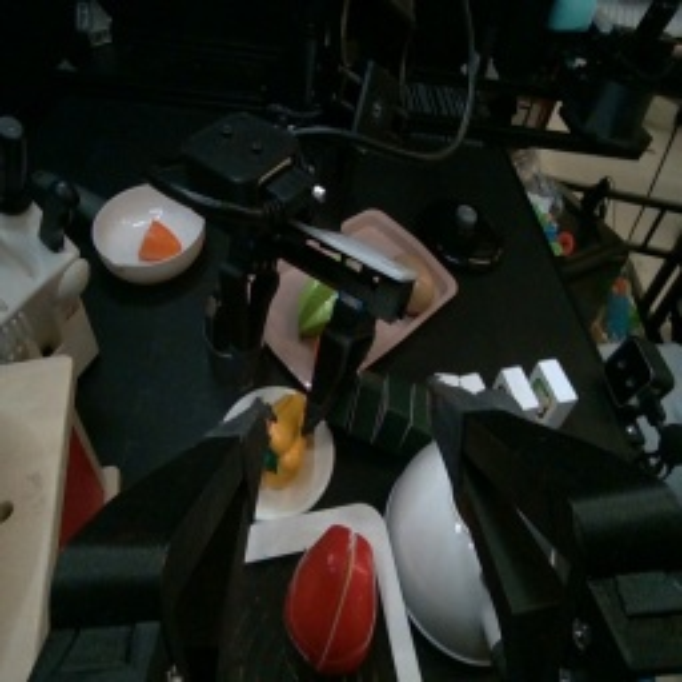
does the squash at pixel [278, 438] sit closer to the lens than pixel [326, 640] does no
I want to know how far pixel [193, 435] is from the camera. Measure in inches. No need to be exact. 15 inches, roughly.
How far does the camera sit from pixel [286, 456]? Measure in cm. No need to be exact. That's 35 centimetres.
